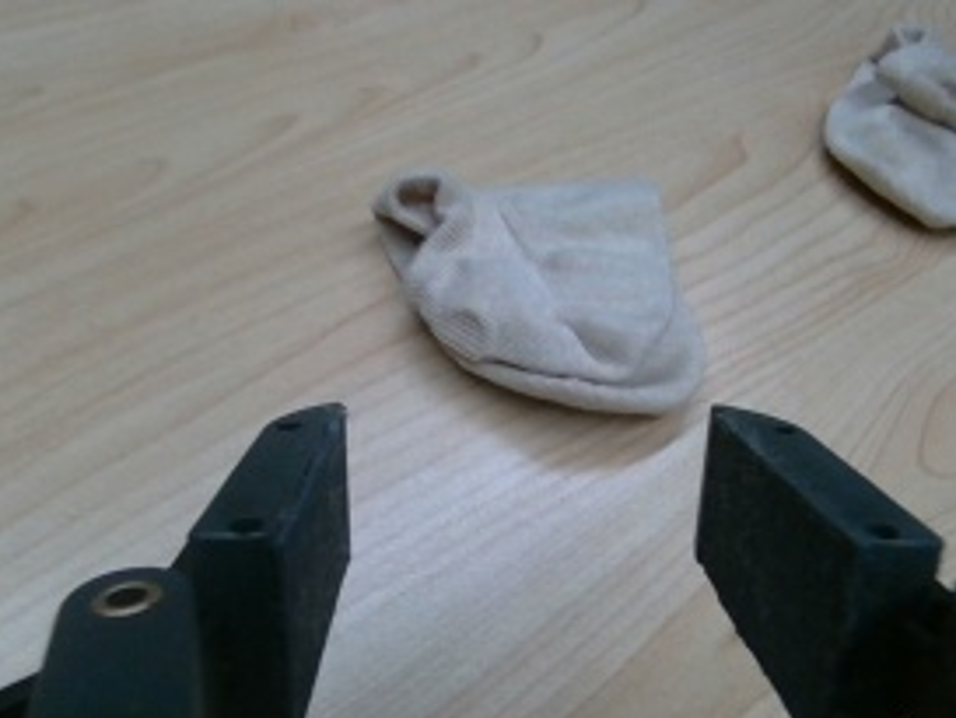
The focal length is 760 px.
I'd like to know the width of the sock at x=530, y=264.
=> 7.2 cm
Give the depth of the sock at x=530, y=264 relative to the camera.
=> 20.9 cm
